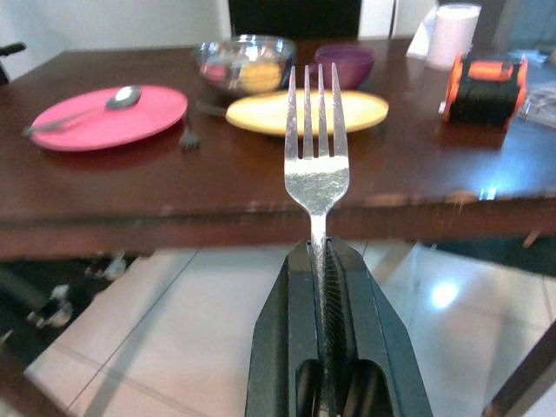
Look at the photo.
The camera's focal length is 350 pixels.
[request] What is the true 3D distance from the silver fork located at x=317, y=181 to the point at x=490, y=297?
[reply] Around 109.5 cm
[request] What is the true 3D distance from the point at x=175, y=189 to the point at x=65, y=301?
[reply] Around 85.2 cm
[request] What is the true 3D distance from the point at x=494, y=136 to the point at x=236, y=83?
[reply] Around 35.6 cm
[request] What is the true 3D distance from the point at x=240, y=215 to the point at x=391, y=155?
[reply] Around 19.4 cm
